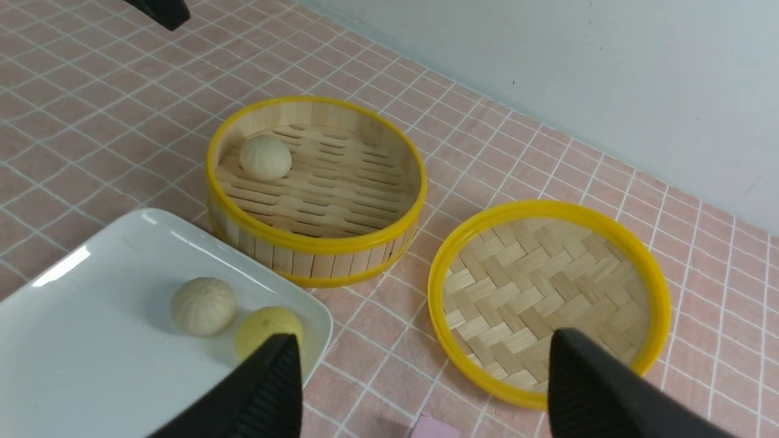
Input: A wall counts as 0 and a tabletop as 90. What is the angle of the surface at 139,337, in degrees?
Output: about 89°
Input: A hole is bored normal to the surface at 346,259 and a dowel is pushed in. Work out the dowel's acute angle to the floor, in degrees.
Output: about 0°
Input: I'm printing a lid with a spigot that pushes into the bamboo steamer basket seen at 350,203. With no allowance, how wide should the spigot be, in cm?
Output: about 21.3cm
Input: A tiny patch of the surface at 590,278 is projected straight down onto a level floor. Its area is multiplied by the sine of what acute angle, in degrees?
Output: about 61°
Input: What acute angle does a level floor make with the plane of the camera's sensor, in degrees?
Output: about 44°
